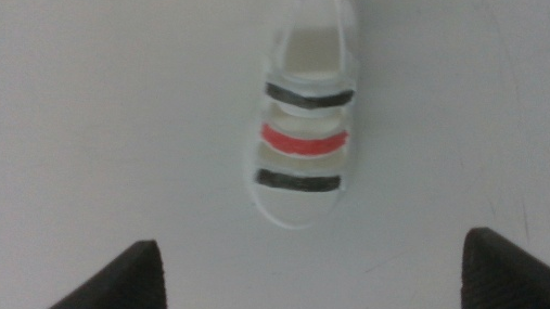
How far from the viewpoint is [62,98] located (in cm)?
25.9

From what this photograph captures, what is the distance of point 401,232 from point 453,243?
2.9 cm

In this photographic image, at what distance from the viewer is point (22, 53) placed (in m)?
0.26

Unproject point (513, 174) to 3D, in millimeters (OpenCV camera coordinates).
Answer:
(128, 11, 257)

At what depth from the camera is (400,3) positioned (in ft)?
0.82

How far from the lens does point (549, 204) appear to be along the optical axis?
25.8 cm

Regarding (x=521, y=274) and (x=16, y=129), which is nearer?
(x=521, y=274)

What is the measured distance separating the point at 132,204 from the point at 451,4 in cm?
19.6

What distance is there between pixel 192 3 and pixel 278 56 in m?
0.06

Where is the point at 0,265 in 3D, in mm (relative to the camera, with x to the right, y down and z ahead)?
(-145, 58, 271)

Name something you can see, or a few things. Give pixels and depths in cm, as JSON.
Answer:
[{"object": "shoe", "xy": [304, 98], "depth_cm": 20.8}]

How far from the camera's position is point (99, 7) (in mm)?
253

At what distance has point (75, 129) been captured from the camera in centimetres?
26.0

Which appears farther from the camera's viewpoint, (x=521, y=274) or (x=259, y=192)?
(x=259, y=192)

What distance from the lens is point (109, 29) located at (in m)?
0.25

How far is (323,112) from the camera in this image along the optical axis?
213 millimetres

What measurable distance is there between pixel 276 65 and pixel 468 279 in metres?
0.13

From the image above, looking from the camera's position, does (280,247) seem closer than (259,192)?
No
